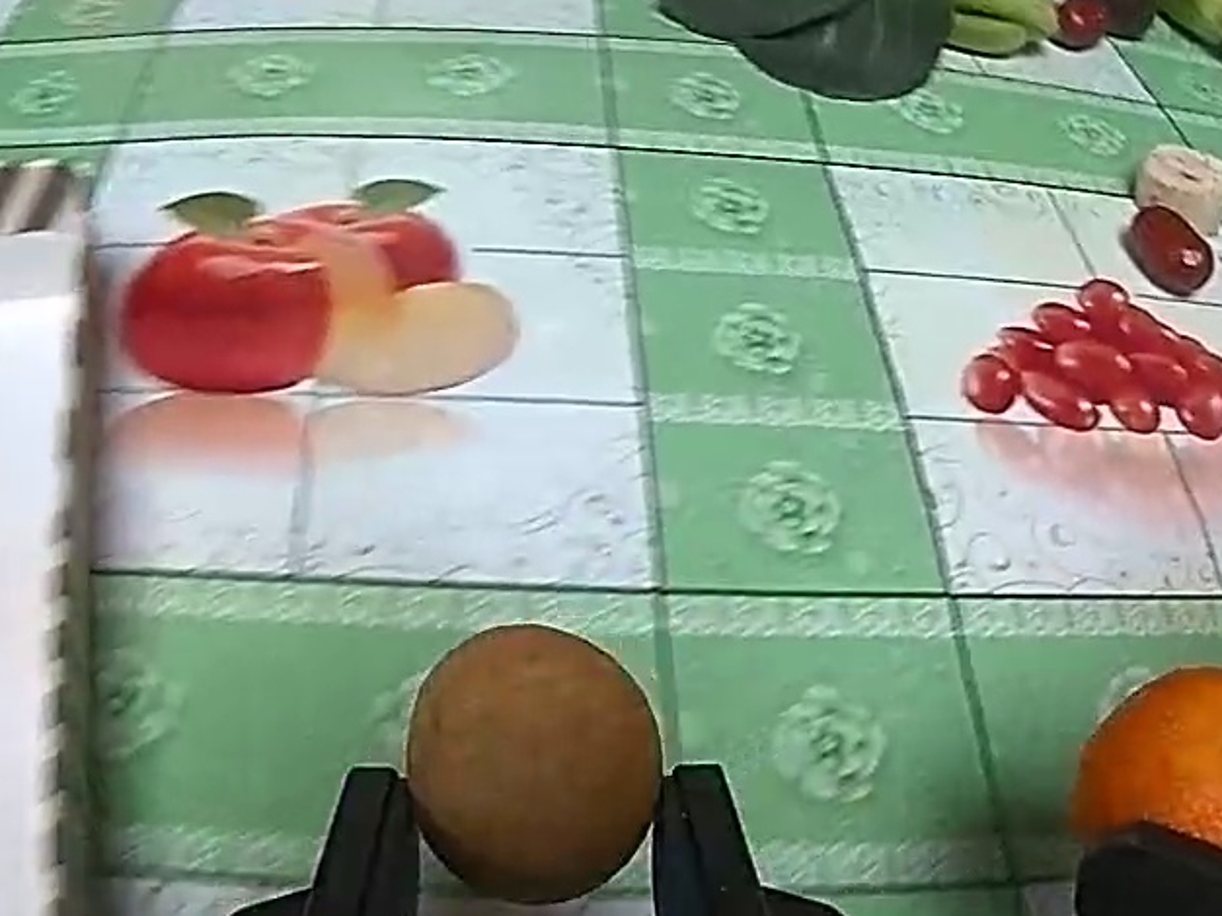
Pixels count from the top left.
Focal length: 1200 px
- The round brown fruit at (531, 784) is the target. Which way does the small dark red fruit at (1168, 246) have to move in the image to reach it, right or left?
- left
- Quick one: the round brown fruit at (531, 784) wider than 1.9in? Return a boolean.
- false
- If the round brown fruit at (531, 784) is the reference, is the small dark red fruit at (1168, 246) closer to the camera or farther away?
- farther
- Down or up in the picture: which way must the round brown fruit at (531, 784) go to end up at the small dark red fruit at (1168, 246)?
- up
